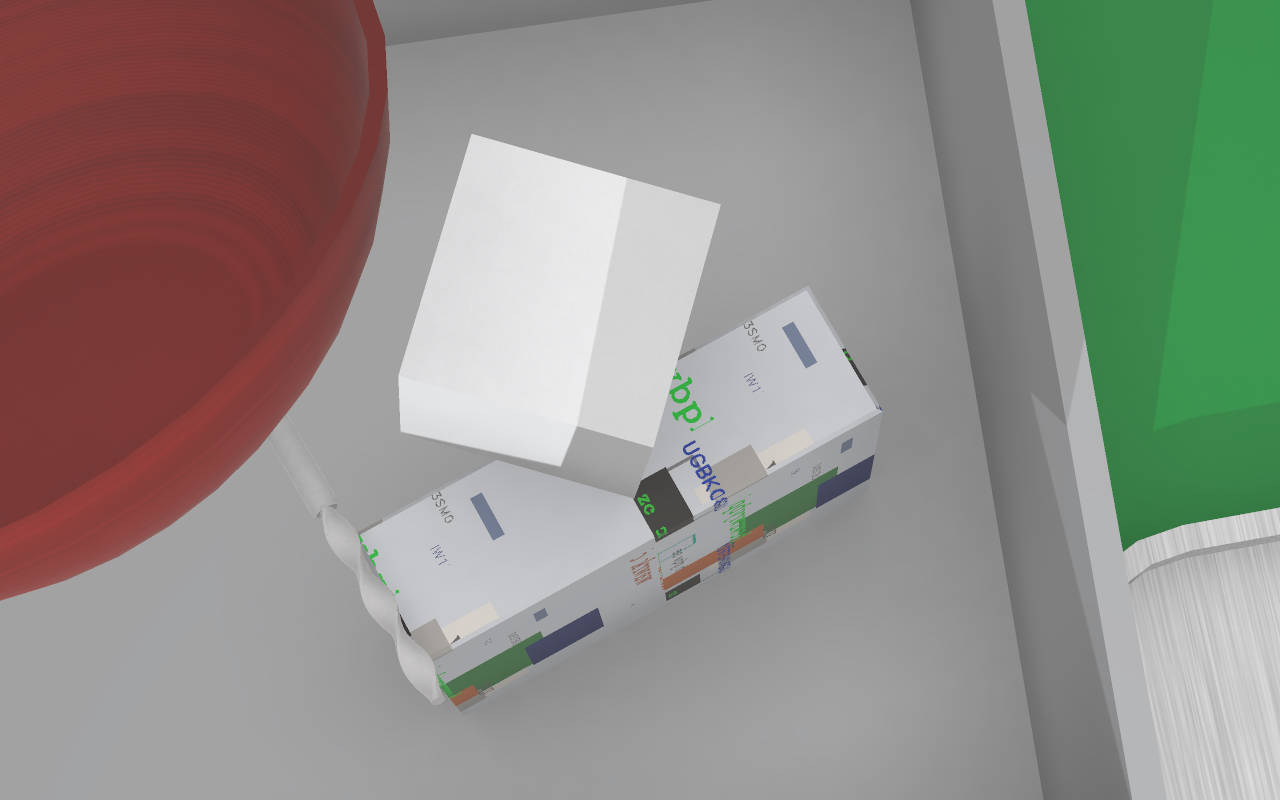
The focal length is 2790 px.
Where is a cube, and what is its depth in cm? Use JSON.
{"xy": [554, 316], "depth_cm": 45.1}
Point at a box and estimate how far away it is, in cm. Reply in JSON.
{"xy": [614, 559], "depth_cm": 48.7}
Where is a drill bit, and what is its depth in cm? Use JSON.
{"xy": [352, 554], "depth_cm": 48.5}
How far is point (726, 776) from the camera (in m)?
0.548
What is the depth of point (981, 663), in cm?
55.1
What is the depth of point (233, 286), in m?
0.470
